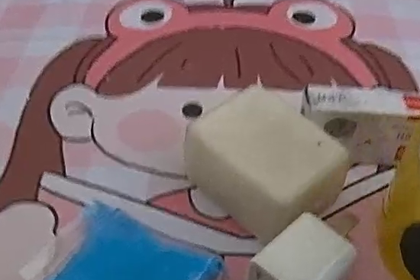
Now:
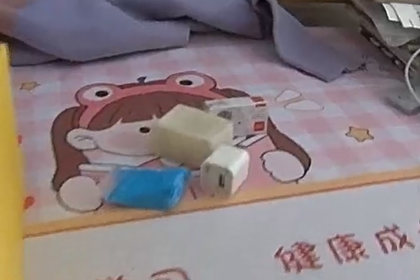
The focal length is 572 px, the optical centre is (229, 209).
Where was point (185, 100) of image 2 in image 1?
[286, 62]
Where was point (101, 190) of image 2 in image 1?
[55, 251]
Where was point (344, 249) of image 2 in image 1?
out of view
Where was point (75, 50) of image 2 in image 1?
out of view
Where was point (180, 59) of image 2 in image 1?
out of view
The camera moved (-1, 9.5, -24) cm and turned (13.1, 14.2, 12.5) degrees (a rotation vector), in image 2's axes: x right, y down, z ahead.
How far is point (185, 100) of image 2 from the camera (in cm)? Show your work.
Match in image 1: (286, 62)
Lens distortion: too large to triangulate
Depth by eye: about 54.4 cm
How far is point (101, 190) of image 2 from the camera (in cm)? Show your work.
Match in image 1: (55, 251)
Lens distortion: too large to triangulate
Depth by eye: about 42.0 cm
